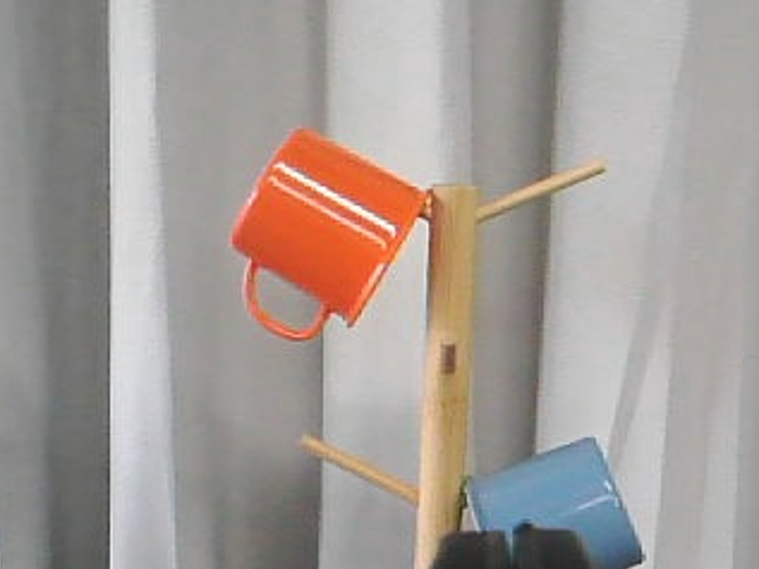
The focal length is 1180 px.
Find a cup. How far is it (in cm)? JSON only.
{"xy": [329, 216], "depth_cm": 49.7}
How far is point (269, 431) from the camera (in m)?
0.755
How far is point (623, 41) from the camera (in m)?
0.641
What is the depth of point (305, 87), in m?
0.696
